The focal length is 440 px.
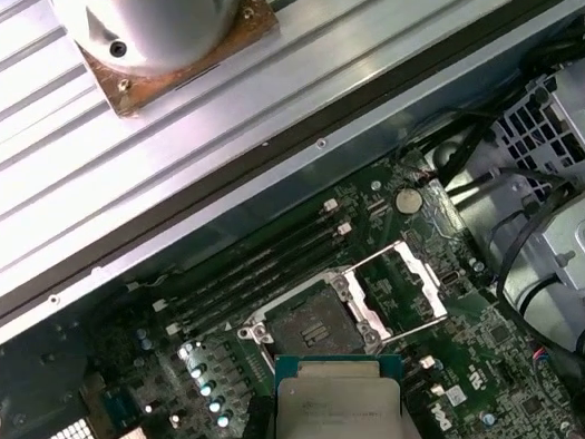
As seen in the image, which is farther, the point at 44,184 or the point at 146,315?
the point at 44,184

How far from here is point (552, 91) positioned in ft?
0.874

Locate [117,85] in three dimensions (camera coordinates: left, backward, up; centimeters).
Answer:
(14.6, -37.9, 11.2)

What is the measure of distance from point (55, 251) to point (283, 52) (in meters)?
0.255

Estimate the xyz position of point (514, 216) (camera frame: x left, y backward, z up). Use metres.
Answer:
(-0.177, -0.345, 0.002)

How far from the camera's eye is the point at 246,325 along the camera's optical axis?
33.5 cm

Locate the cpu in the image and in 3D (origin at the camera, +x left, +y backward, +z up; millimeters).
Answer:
[338, 422], at (-16, -146, -69)

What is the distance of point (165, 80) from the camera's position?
377mm

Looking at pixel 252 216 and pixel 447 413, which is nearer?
pixel 252 216

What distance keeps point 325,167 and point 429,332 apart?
153mm

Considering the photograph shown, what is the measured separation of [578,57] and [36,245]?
16.66 inches

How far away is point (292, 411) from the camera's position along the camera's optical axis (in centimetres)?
14.8

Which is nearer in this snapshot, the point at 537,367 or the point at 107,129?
the point at 537,367

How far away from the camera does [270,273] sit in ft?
1.116

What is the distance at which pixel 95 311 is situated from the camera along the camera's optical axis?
296 mm

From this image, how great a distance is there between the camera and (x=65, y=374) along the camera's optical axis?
10.79 inches

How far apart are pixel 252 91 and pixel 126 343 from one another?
8.99 inches

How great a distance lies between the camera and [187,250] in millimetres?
302
